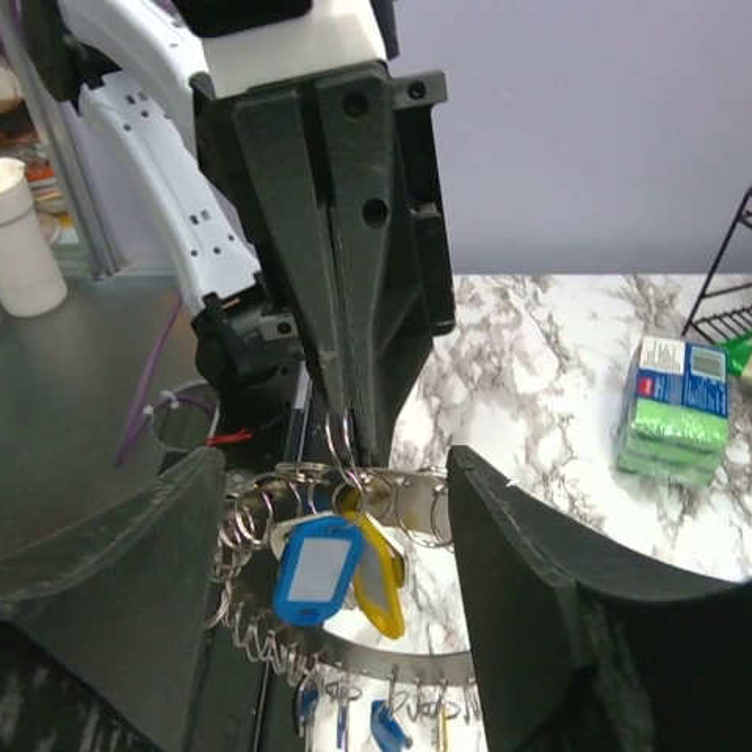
Prompt: How far ahead of the fingertips, in the direction they point, is the green sponge pack at (676,414)?
(A) 7.9cm
(B) 15.6cm
(C) 11.1cm
(D) 21.9cm
Response: D

Prompt: Right or left: which way to slide the gripper toward the green sponge pack at (676,414)?
(A) right
(B) left
Response: A

Prompt: Identify whether the yellow key at (376,591) is left or right of the gripper in the image.
(A) right
(B) left
Response: A

Prompt: Could you estimate how far the blue tag at (320,556) is from the fingertips of the gripper?
(A) 4.7cm
(B) 8.5cm
Response: A

Prompt: What's the depth to the yellow key at (376,591)?
(A) 19.5cm
(B) 7.8cm
(C) 12.3cm
Response: A

